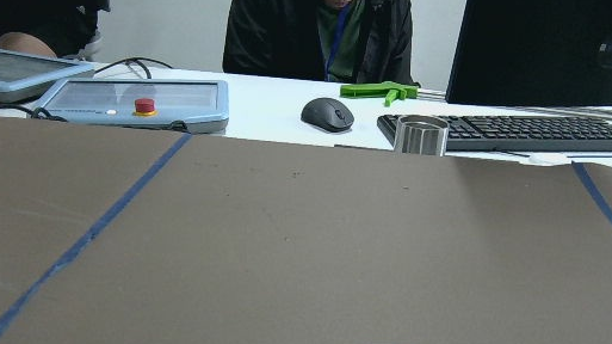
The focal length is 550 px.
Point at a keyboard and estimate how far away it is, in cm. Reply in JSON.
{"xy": [492, 131], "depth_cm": 93.0}
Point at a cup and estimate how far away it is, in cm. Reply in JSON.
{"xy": [420, 133], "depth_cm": 59.3}
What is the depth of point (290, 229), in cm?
41.4
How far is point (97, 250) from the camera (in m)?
0.370
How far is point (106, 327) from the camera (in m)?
0.302
